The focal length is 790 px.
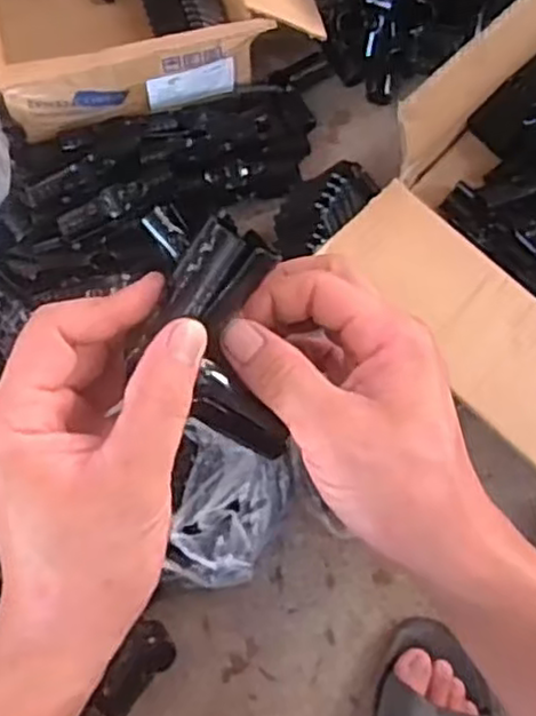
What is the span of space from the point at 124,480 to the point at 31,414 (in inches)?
1.76

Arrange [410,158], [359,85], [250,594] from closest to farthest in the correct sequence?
[410,158], [250,594], [359,85]

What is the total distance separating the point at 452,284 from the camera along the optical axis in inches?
27.68

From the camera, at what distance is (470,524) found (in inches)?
12.47

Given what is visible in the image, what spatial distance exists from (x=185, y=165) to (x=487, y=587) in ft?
2.011

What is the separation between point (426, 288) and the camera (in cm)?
69.2

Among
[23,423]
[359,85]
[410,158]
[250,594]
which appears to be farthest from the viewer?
[359,85]

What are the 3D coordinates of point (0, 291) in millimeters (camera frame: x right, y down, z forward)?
(-277, -72, 820)

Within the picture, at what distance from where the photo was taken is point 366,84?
898mm

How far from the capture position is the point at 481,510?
322 millimetres

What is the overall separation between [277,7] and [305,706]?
0.691 meters

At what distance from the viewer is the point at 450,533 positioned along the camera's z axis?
31.4 cm

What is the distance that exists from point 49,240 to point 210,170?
19.1cm

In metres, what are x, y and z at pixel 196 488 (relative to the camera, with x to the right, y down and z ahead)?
(-0.067, 0.119, 0.771)

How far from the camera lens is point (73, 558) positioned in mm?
297

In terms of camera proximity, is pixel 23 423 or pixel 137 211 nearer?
pixel 23 423

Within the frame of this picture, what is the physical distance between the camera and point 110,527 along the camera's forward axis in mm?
295

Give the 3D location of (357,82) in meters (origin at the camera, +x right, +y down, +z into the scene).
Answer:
(0.108, -0.331, 0.905)

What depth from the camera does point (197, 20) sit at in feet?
2.958

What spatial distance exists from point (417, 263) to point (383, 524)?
422 millimetres

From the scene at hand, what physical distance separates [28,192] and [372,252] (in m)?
0.379

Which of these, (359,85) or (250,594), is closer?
(250,594)

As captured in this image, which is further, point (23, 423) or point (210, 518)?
point (210, 518)
